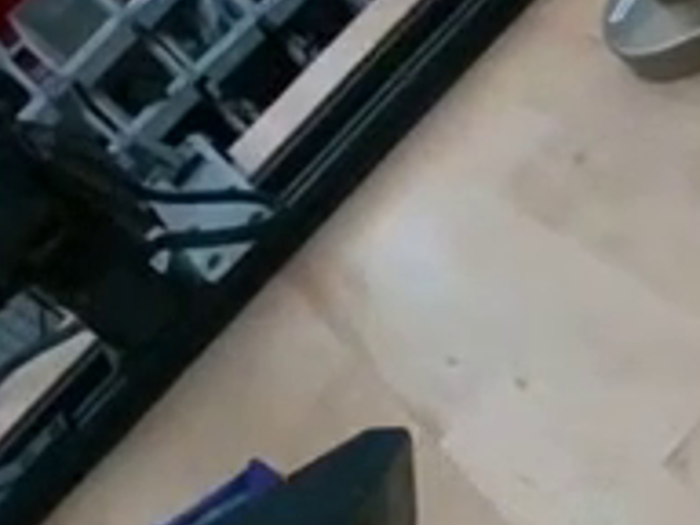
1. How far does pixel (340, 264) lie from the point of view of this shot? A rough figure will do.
60 cm
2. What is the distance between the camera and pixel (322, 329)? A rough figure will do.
57 cm
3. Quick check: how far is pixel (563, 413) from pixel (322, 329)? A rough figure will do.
18 cm
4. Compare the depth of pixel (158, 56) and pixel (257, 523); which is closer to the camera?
pixel (257, 523)
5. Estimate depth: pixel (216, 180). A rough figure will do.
72 cm
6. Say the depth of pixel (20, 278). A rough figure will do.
60 cm
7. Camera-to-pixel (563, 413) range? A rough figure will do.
41 cm
